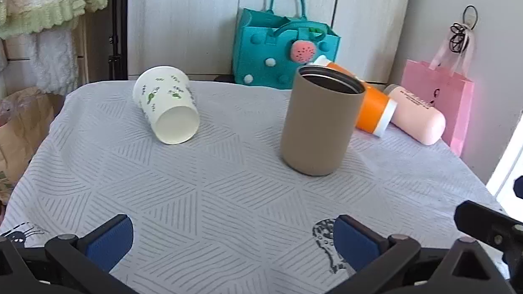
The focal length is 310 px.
### If the arm was aimed at the pink bottle @ column 415, row 117 but stopped at the tan metal cup @ column 327, row 98, on which side of its target did it miss, right or left?
left

### In a copy of this image mirrored left-to-right, is the tan metal cup @ column 327, row 98 to the right or left of the pink bottle @ column 415, row 117?
right

### Would a stick that only spans the distance from the camera to the pink bottle @ column 415, row 117 be long enough to touch the tan metal cup @ column 327, row 98 from the camera?
yes

